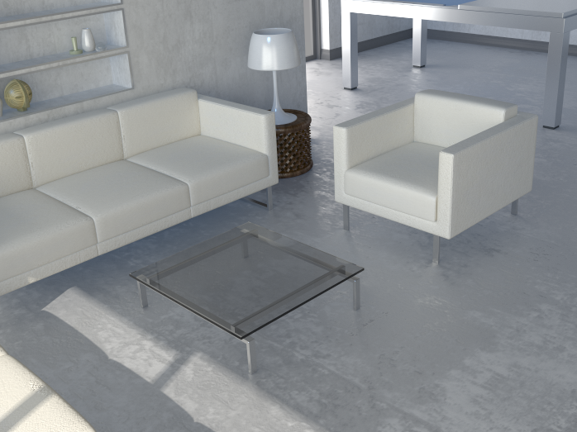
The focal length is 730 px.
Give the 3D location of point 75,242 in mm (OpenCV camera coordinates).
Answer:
(-1000, 124, 3439)

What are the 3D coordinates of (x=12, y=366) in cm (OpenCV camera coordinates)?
(-90, 49, 239)

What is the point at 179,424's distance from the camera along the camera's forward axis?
8.72 ft

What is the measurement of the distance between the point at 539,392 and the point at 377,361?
615mm

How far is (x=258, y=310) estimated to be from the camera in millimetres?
2979

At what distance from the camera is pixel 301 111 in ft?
16.3

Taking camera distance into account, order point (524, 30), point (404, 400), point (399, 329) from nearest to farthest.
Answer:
point (404, 400)
point (399, 329)
point (524, 30)

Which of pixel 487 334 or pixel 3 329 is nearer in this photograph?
pixel 487 334

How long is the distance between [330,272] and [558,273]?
3.74 feet

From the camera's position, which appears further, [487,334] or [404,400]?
[487,334]

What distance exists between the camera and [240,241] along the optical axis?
3568 millimetres

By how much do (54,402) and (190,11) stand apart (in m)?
2.99

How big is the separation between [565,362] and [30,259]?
7.57 feet

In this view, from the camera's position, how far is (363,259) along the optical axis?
3742 millimetres

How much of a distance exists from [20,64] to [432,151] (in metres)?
2.33

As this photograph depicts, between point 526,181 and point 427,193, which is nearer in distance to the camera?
point 427,193

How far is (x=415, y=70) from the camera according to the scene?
291 inches

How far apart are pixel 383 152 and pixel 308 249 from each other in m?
0.92

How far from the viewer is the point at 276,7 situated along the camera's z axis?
5.06 meters

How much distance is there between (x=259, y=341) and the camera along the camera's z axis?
3117mm

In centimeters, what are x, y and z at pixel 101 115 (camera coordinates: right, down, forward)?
(-104, -56, 406)

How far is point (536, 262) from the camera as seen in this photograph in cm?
363

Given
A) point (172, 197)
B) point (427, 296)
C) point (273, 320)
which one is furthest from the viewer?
point (172, 197)
